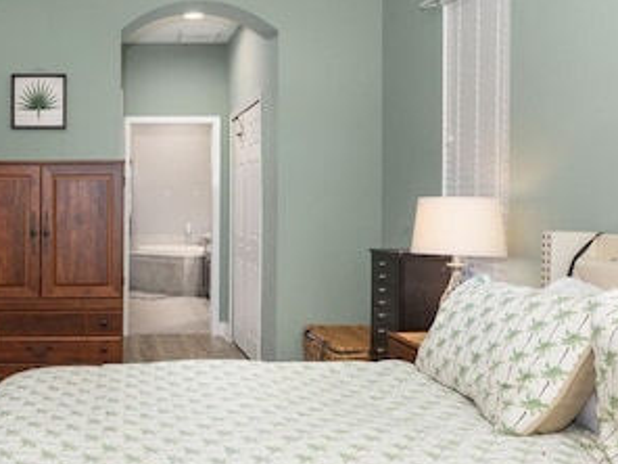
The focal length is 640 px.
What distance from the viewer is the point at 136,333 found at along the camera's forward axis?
19.7 ft

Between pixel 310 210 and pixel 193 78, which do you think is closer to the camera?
pixel 310 210

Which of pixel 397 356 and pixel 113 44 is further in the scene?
pixel 113 44

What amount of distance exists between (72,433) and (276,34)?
328 cm

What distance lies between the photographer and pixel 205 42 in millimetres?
6201

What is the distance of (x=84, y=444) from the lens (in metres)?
1.47

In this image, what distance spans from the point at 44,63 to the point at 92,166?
3.10ft

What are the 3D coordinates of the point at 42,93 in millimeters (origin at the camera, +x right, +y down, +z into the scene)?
(-1716, -898, 3858)

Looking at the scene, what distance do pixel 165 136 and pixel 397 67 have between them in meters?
5.38

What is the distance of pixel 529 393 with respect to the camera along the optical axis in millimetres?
1728

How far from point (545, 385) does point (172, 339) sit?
179 inches

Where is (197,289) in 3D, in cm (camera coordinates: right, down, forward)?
(-146, 73, 811)

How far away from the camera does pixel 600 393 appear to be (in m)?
1.60

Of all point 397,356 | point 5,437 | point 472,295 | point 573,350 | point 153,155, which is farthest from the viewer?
point 153,155

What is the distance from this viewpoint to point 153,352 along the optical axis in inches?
210

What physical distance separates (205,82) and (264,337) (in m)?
2.85

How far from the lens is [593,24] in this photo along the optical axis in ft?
8.23

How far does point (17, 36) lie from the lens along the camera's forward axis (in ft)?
12.5

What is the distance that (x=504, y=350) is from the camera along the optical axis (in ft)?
6.09

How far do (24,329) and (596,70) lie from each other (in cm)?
299

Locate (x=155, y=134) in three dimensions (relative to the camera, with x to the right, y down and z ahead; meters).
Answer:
(-2.20, -1.39, 8.85)

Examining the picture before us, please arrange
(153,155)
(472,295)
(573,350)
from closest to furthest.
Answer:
(573,350) < (472,295) < (153,155)

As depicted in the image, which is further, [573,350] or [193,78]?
[193,78]
